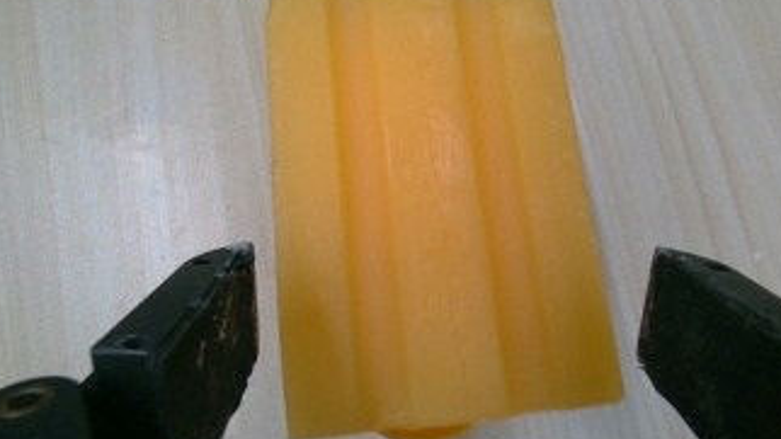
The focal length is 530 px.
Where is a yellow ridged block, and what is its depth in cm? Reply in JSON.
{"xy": [445, 326], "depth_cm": 11.1}
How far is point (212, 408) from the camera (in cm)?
7.8
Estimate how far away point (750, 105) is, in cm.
22.1
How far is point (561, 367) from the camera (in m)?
0.111
